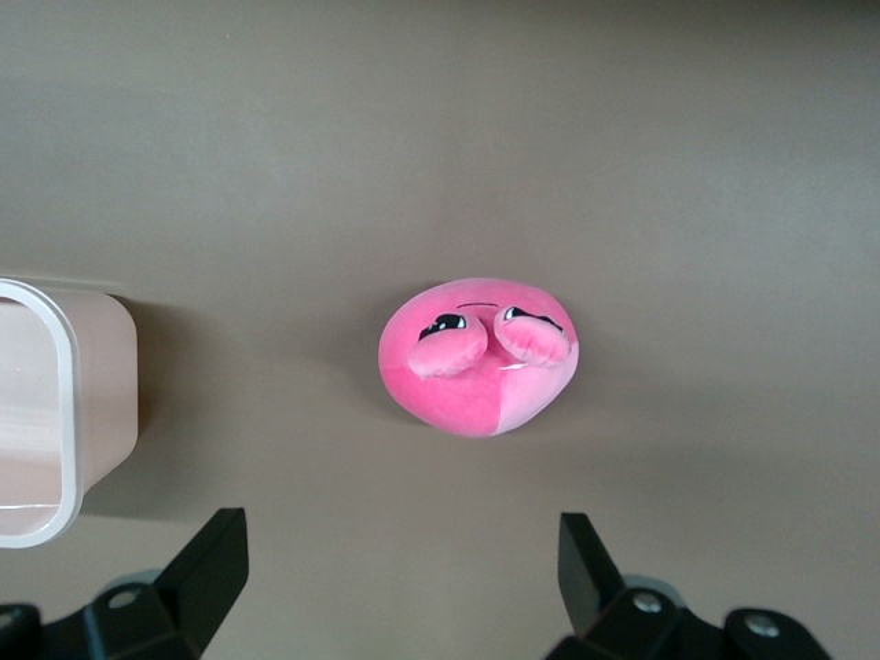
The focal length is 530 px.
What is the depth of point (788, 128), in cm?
53.1
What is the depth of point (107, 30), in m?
0.53
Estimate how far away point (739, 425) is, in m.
0.58
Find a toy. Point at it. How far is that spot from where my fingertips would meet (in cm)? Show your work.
Where the fingertips would meet: pixel (408, 525), depth: about 16.4 cm
Toy: pixel (477, 351), depth: about 38.0 cm
Ahead = object depth - fingertip depth = 38.0 - 16.4 = 21.6 cm
Right of the fingertips: about 3.5 cm
Down from the fingertips: about -4.6 cm
Total distance = sqrt(ahead^2 + right^2 + down^2) = sqrt(21.6^2 + 3.5^2 + (-4.6)^2) = 22.4 cm
